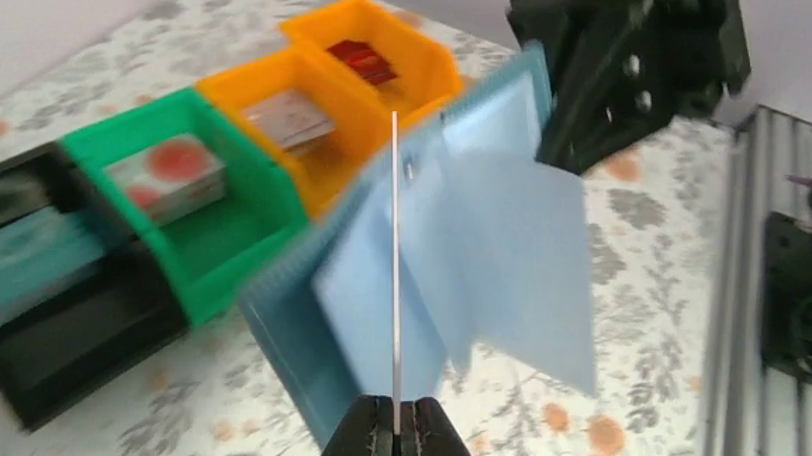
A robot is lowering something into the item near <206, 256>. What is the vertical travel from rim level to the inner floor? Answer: 8 cm
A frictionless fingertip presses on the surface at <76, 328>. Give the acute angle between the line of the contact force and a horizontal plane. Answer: 90°
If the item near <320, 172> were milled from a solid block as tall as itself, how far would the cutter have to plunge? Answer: 8 cm
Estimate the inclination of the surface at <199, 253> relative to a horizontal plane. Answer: 1°
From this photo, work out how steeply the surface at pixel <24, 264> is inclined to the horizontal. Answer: 4°
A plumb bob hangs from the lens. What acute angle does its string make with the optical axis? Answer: 41°
